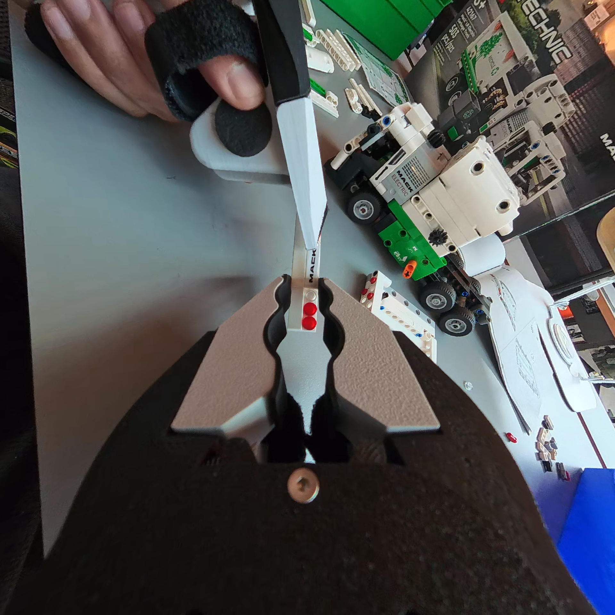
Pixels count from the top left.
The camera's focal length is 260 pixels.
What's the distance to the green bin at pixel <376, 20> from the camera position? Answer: about 0.411 meters
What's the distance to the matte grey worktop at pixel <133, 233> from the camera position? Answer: about 0.129 meters
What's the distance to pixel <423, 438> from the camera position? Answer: about 0.062 meters
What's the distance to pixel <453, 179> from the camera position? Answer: about 0.179 meters
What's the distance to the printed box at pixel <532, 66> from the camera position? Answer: about 0.354 meters
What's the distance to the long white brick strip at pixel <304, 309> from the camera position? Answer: about 0.142 meters
